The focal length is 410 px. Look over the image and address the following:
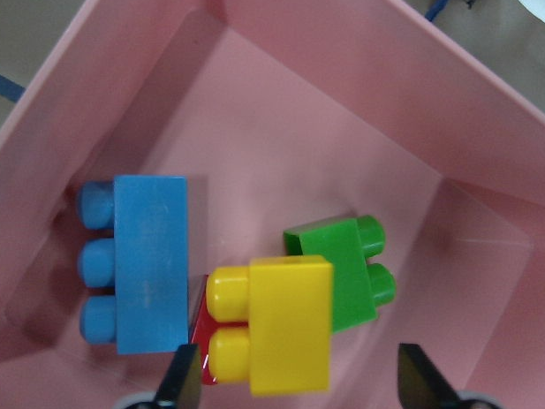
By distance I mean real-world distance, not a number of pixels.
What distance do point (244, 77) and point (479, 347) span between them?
259mm

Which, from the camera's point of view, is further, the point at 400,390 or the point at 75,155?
the point at 75,155

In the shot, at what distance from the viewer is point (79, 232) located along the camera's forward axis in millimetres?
243

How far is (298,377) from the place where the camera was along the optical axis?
0.207 metres

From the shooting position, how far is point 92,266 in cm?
21.6

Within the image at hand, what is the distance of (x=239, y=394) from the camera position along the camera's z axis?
26.5cm

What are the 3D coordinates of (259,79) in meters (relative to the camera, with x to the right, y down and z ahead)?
(-0.009, -0.081, 0.266)

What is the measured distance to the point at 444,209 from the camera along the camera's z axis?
0.297m

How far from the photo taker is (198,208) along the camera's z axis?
258 millimetres

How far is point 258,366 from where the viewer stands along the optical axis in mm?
206

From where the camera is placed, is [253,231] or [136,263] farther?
[253,231]

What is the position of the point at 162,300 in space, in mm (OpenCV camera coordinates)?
(-59, 52, 220)

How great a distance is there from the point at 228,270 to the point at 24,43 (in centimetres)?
17.8

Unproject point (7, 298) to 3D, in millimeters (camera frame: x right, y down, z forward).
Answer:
(-150, 53, 231)

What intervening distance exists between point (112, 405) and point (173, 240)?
95mm

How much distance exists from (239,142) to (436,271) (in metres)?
0.168

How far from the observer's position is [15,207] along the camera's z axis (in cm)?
17.6

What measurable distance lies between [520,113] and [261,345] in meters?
0.171

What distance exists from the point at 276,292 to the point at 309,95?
13.7 centimetres

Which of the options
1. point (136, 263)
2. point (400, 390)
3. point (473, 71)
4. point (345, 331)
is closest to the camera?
point (400, 390)

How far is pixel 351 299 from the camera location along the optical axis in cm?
24.5

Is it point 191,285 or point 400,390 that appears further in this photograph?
point 191,285

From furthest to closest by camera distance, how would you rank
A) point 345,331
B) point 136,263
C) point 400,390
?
point 345,331 → point 136,263 → point 400,390
